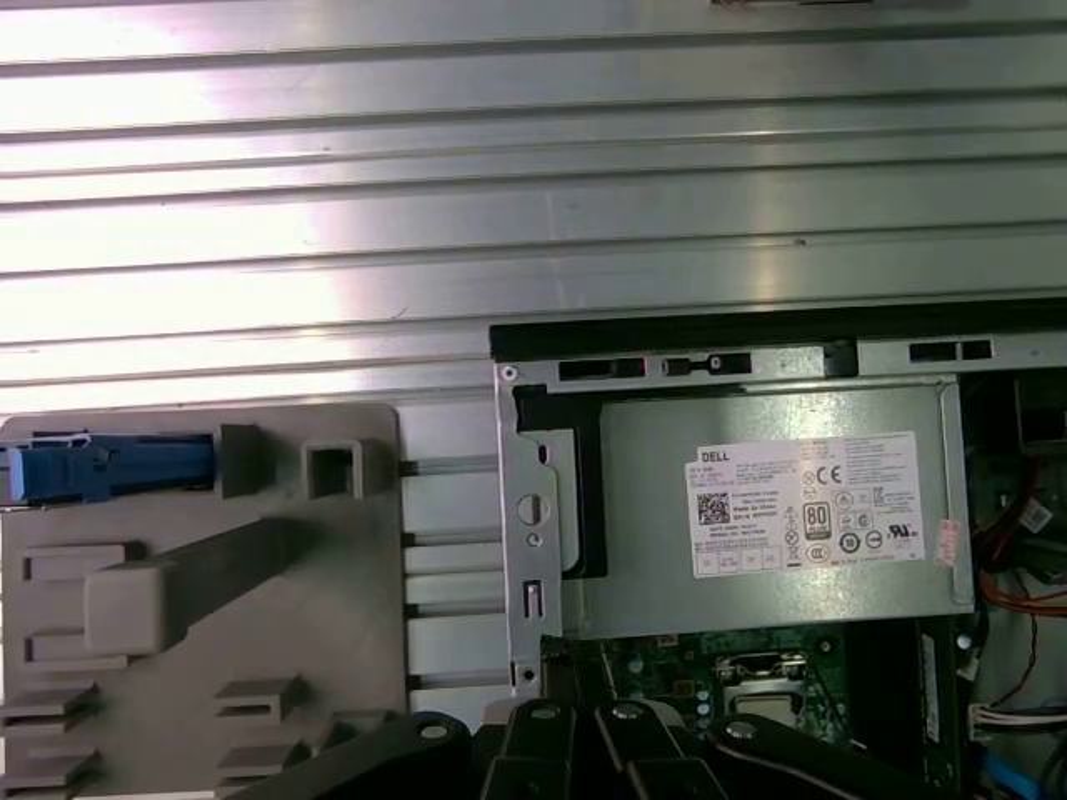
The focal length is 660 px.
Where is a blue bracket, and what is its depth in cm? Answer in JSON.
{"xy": [79, 467], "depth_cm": 22.6}
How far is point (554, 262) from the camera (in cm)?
37.6
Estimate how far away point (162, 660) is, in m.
0.36
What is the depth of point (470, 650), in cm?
36.7
